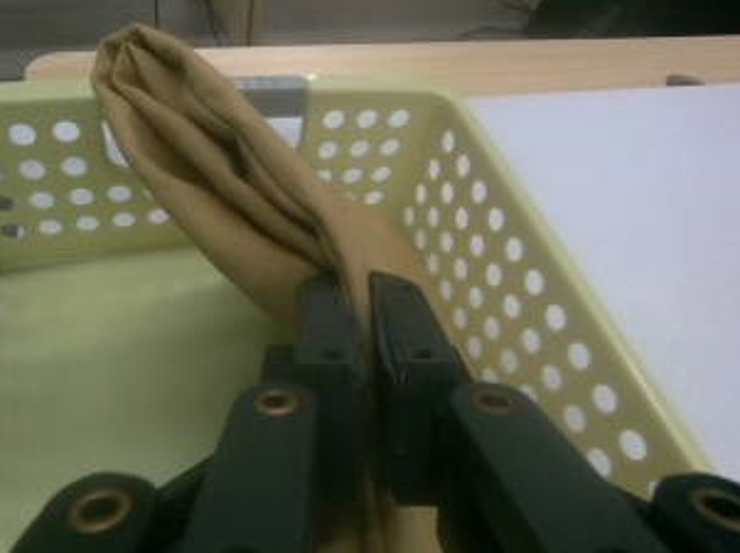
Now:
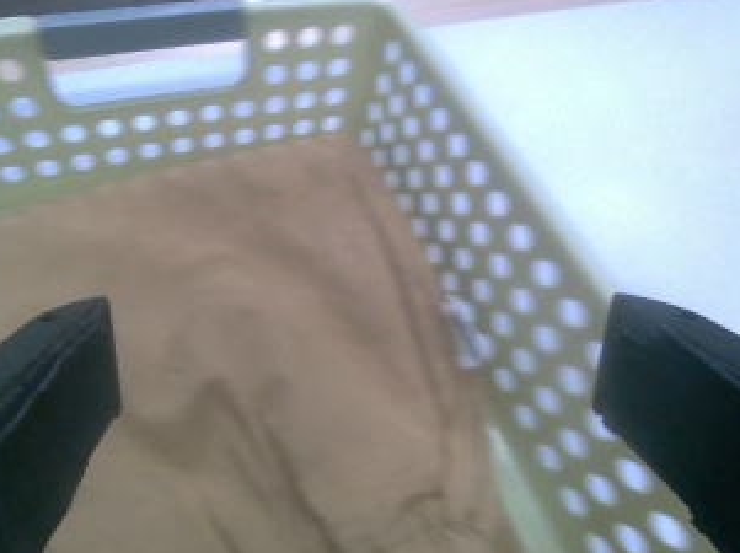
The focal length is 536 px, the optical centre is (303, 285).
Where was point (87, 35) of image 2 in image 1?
hidden
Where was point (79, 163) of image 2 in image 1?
[119, 221]
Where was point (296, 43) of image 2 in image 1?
[353, 123]
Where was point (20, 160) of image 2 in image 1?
[60, 215]
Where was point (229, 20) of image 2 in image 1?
[292, 98]
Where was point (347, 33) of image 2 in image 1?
[404, 117]
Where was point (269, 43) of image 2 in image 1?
[327, 121]
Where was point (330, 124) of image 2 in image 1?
[372, 198]
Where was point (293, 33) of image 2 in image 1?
[352, 114]
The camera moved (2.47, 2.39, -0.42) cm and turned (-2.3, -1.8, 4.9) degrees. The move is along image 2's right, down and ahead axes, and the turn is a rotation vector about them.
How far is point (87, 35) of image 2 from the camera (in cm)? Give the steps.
In image 1: hidden, so can't triangulate
Depth ≈ 20.0 cm
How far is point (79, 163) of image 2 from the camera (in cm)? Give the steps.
In image 1: (119, 221)
Lens distortion: small
Without the rotation = (119, 221) rotated by (2.3, 1.8, -4.9) degrees = (131, 215)
Shift in x = 131 − 79 = 52 px
Pixels from centre = 131 − 303 = -172 px
Depth = (focal length × move right − pixels from centre × move ahead) / shift = (536 × 2.47 − (-172) × (-0.42)) / 52 = (1323.92 − 72.24) / 52 = 1251.68 / 52 = 24.1 cm
